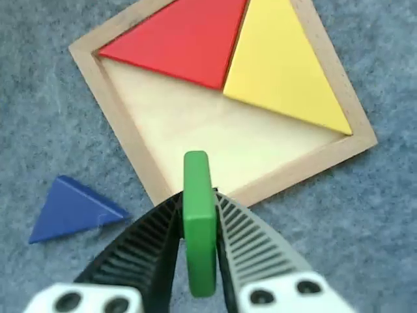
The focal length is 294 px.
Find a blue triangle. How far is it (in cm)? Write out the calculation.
Position in the image: (72, 208)
Edge pixels: (65, 175), (80, 231)
Span in the image = sqrt((80 - 65)^2 + (231 - 175)^2) = 58 px
True span: about 3.4 cm
Distance = focal length * true span / span in the image = 294 * 3.4 / 58 = 17.2 cm
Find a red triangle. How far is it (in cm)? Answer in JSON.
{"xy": [179, 39], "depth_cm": 15.2}
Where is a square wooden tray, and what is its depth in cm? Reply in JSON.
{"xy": [124, 133], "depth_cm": 16.4}
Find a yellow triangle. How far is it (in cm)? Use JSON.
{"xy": [280, 72], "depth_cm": 14.8}
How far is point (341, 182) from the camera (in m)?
0.16
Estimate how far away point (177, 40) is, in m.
0.15
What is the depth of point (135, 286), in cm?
7.9
